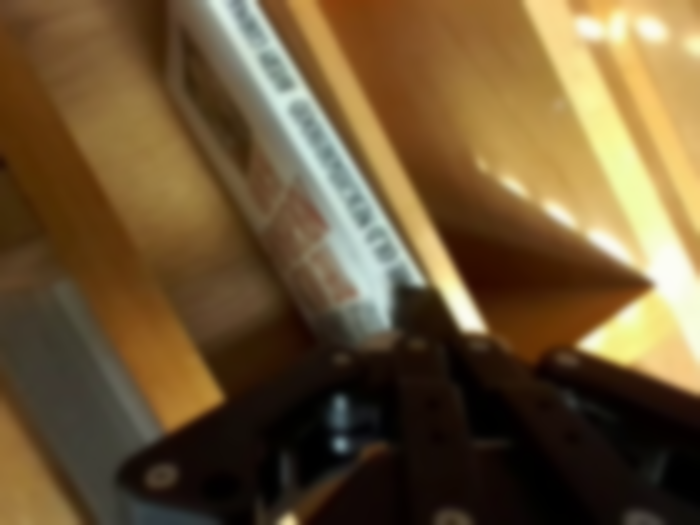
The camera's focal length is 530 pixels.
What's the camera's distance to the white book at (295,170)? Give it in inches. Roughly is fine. About 7 inches.
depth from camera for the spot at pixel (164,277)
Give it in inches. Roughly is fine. It's about 11 inches away.
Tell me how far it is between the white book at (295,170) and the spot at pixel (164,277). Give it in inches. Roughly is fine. ~5 inches
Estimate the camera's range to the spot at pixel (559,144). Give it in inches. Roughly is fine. About 9 inches.
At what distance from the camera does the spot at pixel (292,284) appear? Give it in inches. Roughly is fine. 11 inches, roughly.
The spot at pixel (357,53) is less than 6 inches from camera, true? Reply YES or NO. NO
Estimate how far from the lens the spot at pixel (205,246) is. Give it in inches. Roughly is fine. It's about 11 inches away.
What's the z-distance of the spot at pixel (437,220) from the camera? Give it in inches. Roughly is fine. Close to 13 inches.
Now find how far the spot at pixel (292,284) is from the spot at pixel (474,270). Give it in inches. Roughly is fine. My estimate is 4 inches.
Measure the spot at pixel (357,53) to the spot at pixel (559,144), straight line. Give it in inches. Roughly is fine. That's roughly 5 inches.
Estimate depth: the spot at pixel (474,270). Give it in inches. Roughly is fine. Around 12 inches.
